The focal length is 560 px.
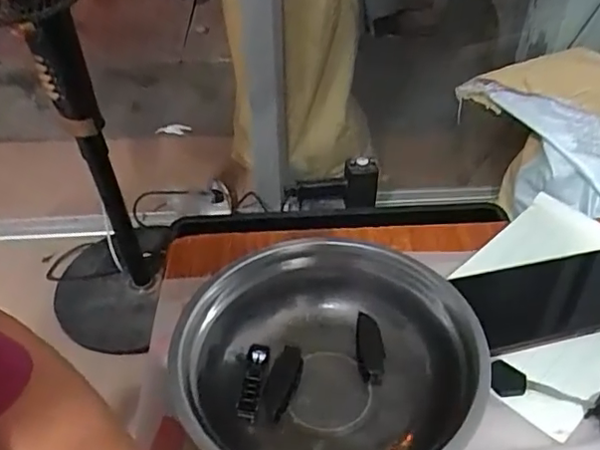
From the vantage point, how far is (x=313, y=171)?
4.465ft

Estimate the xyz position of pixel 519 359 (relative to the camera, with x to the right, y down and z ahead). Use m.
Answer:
(0.168, 0.103, 0.419)

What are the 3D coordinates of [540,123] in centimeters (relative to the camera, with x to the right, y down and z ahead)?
(45.3, -19.0, 103.3)

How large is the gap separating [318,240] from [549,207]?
0.23 meters

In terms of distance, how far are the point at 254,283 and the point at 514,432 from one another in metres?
0.22

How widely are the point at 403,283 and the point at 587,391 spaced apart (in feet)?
0.50

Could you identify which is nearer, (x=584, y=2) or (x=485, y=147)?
(x=584, y=2)

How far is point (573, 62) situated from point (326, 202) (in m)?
0.56

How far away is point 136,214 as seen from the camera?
1392 mm

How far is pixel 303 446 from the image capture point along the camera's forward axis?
385 millimetres

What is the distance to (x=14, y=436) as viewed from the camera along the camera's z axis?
10.16 inches

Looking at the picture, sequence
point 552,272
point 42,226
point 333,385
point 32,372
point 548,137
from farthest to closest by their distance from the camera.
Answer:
point 42,226, point 548,137, point 552,272, point 333,385, point 32,372

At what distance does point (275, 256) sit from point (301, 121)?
3.038 feet

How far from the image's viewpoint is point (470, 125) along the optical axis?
1.34 metres

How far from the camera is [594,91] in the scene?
100.1cm

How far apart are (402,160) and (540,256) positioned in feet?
3.63

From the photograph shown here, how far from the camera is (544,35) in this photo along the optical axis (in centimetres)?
123.4

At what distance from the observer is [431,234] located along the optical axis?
0.54 metres

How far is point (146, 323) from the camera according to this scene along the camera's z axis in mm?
1202

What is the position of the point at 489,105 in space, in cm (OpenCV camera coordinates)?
(37.9, -24.0, 110.7)

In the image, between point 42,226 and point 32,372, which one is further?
point 42,226

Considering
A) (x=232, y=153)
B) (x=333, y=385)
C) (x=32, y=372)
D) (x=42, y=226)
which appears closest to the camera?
(x=32, y=372)

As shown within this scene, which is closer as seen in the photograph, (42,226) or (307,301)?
(307,301)
